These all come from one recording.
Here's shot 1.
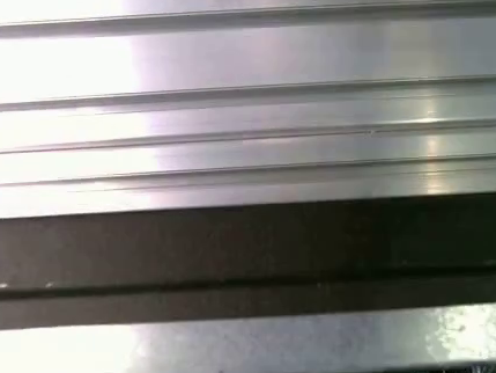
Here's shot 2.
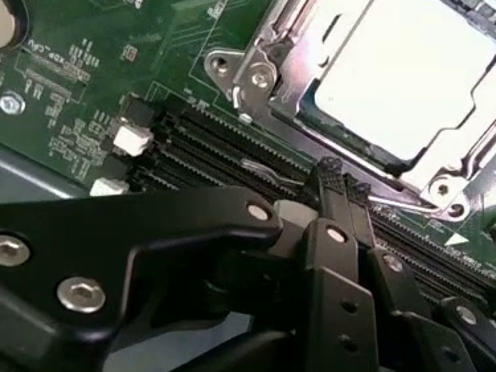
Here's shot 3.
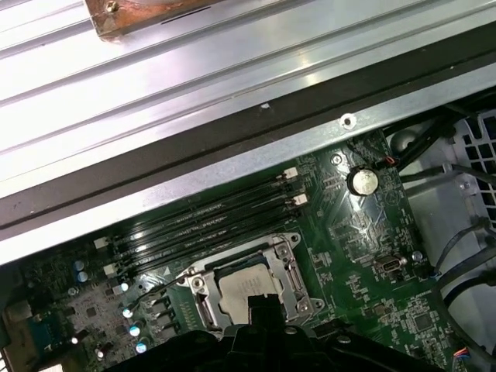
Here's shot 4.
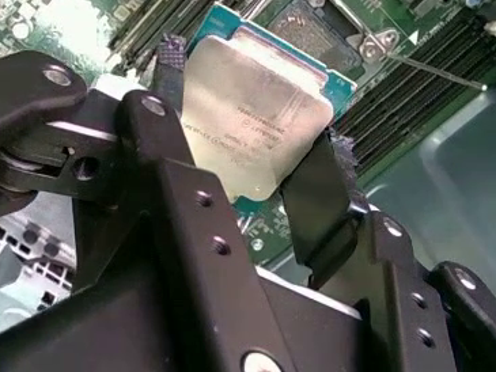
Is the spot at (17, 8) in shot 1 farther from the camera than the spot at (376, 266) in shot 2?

Yes.

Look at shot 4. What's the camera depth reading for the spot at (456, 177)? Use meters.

0.293 m.

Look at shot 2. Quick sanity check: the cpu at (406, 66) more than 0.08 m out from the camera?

Yes.

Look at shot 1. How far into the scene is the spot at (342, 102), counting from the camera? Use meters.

0.234 m.

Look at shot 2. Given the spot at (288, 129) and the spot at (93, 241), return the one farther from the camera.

The spot at (288, 129).

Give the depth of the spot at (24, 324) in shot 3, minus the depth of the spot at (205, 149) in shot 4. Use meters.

0.072 m.

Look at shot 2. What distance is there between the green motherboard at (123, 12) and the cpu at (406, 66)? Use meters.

0.085 m.

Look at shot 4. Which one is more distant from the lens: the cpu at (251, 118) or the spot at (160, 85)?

The cpu at (251, 118).

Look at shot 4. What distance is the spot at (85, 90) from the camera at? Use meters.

0.105 m.

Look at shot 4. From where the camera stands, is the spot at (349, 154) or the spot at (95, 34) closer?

The spot at (349, 154).

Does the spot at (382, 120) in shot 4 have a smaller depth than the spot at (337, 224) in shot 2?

No.

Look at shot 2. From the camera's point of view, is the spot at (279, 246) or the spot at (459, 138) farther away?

The spot at (459, 138).

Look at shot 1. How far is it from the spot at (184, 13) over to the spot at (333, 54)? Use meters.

0.078 m.

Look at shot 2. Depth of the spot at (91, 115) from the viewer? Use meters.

0.179 m.

